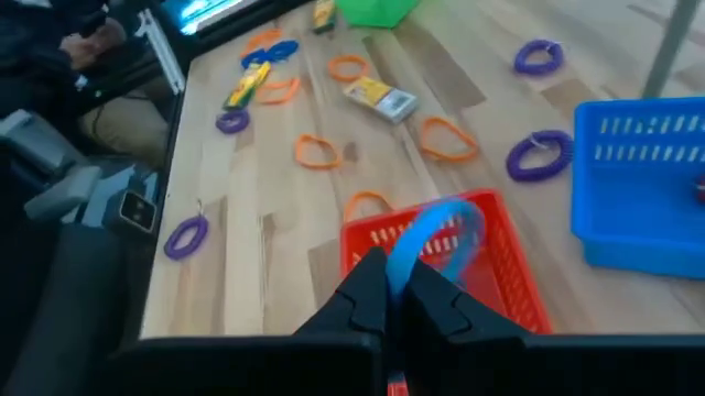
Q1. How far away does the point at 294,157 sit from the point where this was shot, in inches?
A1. Approximately 16.5 inches

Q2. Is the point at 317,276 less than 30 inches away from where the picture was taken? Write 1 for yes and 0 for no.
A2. 1

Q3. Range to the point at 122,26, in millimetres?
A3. Approximately 1212 millimetres

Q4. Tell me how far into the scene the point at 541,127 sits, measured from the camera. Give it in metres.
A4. Approximately 0.326 metres

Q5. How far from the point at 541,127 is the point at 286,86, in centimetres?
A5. Approximately 34.8 centimetres

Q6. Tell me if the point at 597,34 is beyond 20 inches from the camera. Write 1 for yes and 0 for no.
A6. 0

